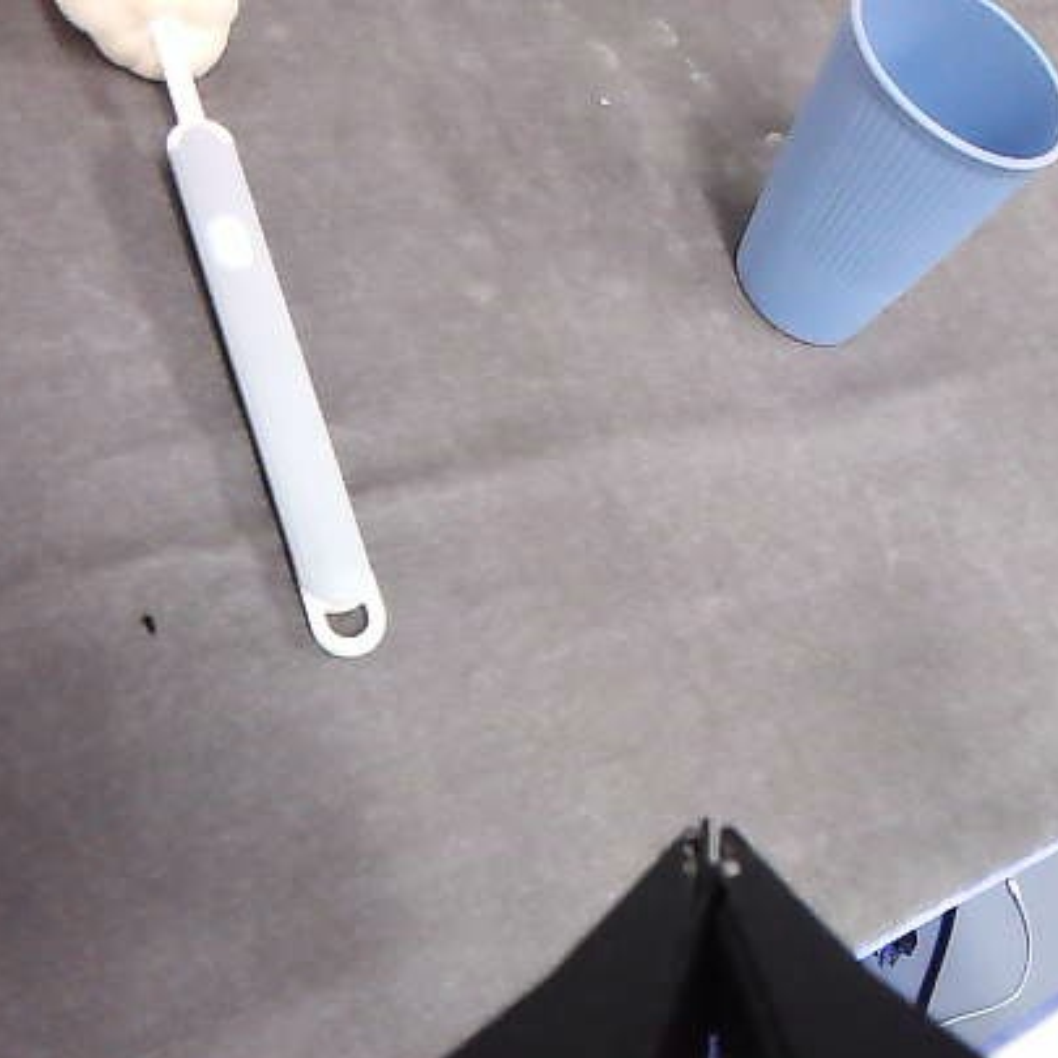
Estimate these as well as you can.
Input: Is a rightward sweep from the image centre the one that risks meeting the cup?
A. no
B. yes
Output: B
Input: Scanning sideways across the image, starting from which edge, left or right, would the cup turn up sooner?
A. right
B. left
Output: A
